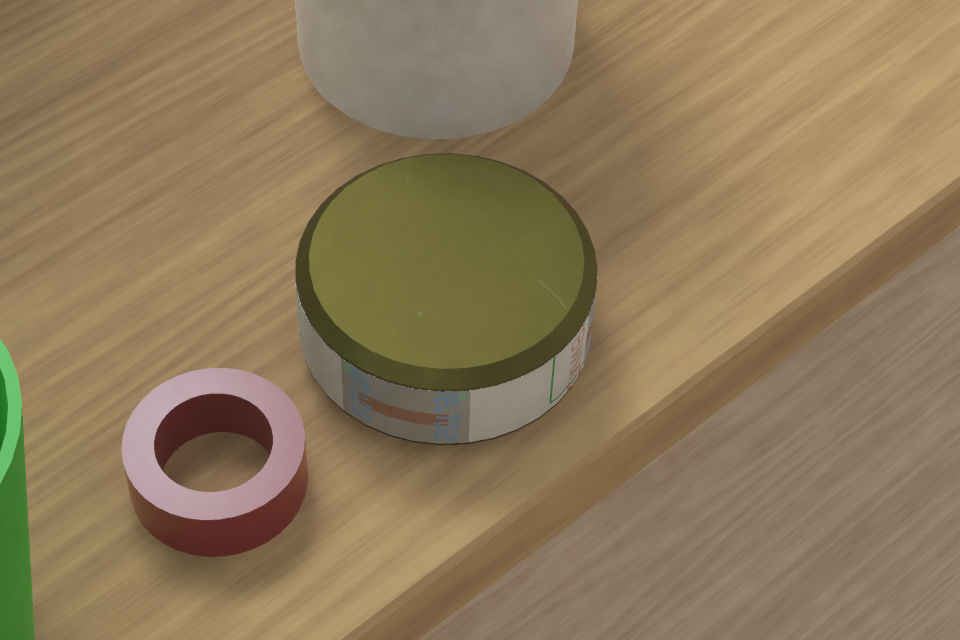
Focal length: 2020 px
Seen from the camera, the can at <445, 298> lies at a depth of 21.9 inches.
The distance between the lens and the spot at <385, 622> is 21.2 inches.
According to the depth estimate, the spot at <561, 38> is 25.0 inches from the camera.
